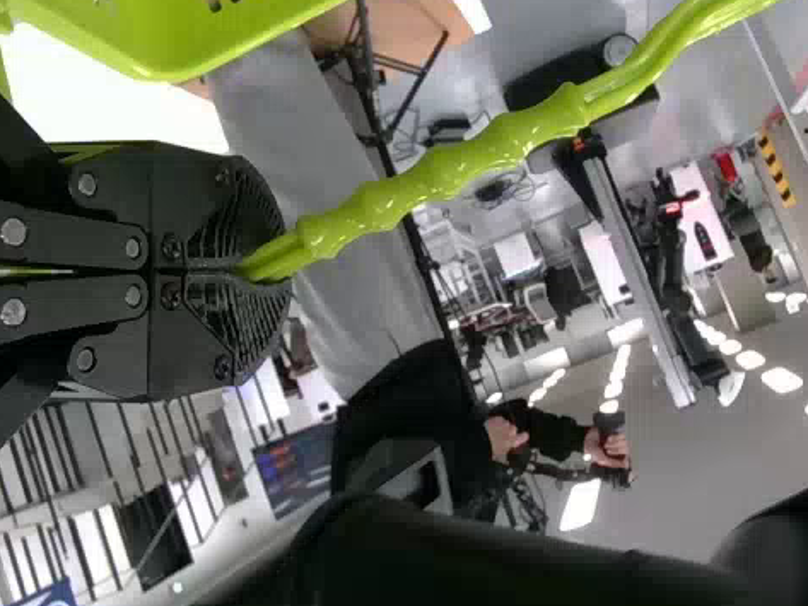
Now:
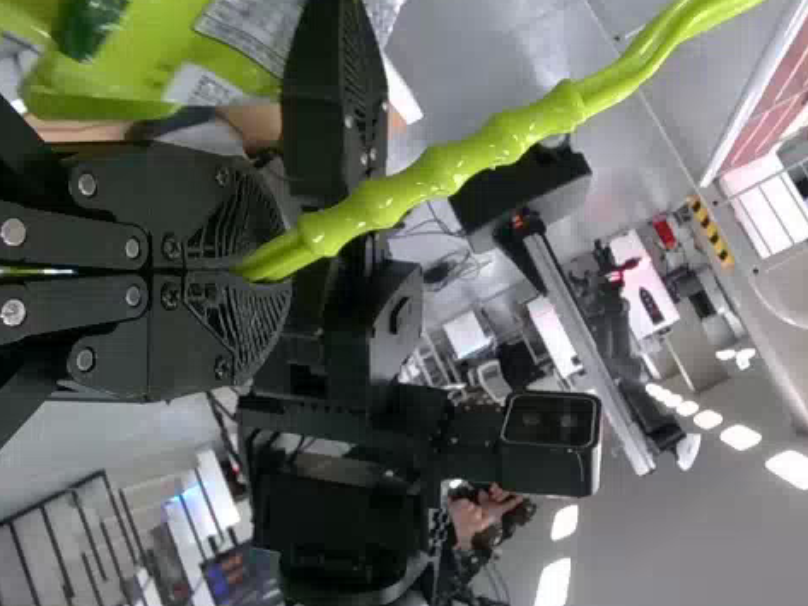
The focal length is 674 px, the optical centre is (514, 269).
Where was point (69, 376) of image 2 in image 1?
on the gripper
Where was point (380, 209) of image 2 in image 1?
moved
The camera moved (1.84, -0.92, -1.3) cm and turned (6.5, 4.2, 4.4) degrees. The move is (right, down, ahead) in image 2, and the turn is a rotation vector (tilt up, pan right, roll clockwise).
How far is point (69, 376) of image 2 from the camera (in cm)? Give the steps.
In image 1: it moves with the camera, so can't triangulate
Depth by eye ≈ 12.3 cm
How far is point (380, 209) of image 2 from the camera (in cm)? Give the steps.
In image 1: it moved, so can't triangulate
Depth by eye ≈ 15.5 cm
